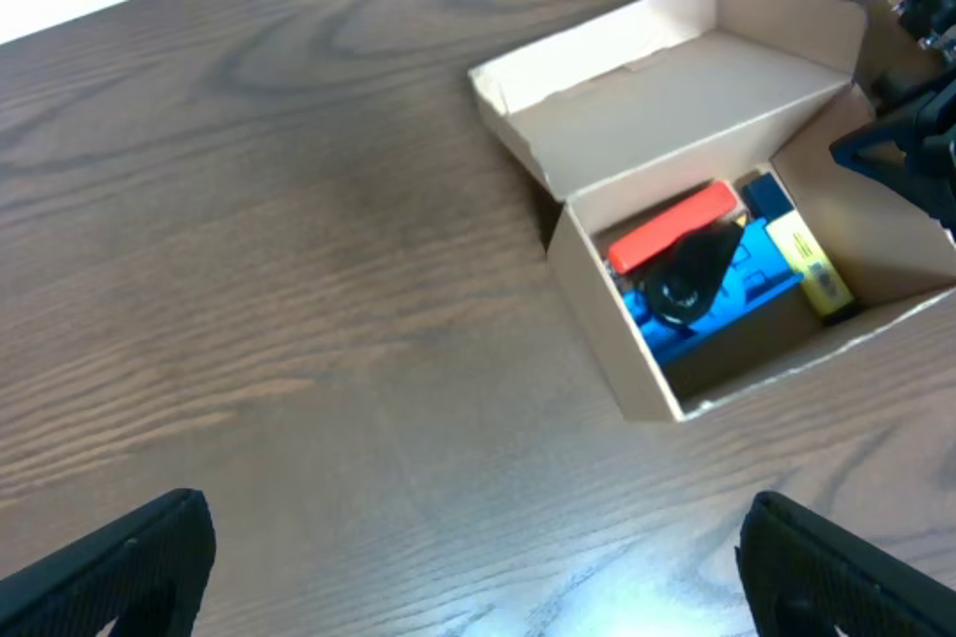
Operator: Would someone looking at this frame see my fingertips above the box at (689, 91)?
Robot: No.
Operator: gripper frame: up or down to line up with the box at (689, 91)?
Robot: Up.
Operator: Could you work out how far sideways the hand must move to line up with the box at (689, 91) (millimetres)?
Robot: 145 mm to the right.
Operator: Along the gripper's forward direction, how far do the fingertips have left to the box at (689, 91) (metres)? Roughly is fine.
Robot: 0.34 m.
